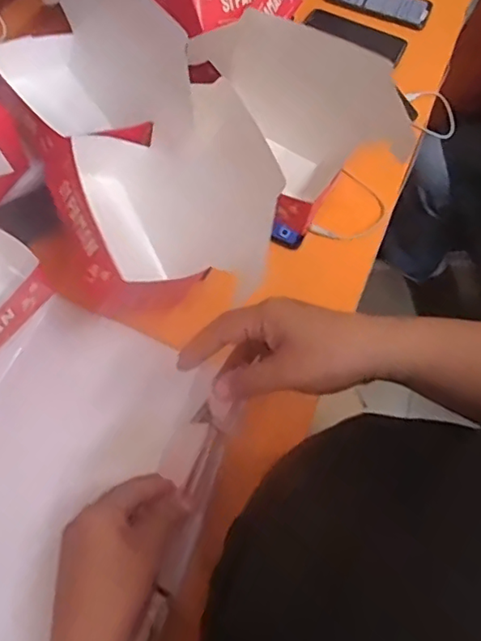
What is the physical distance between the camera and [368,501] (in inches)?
21.23

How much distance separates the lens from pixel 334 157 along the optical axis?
2.209 ft

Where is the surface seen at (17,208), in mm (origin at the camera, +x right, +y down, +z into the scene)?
(-250, -130, 588)

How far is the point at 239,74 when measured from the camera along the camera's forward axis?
0.61 meters

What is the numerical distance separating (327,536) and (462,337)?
21.6 centimetres

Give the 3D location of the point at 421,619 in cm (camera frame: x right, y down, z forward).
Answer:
(13.1, 20.1, 51.3)

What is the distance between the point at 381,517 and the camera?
0.54 meters

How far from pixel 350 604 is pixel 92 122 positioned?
546 millimetres

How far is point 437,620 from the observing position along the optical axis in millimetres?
514

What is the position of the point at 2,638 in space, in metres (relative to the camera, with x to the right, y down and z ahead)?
(-0.194, 0.231, 0.528)

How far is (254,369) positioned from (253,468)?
0.22m

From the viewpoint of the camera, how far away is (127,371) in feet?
1.96

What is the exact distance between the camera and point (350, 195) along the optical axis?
0.68 metres

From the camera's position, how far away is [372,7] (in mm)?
813

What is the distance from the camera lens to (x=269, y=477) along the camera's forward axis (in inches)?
20.83

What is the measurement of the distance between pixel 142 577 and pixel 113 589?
0.02 m

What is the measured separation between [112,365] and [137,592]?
0.694 ft
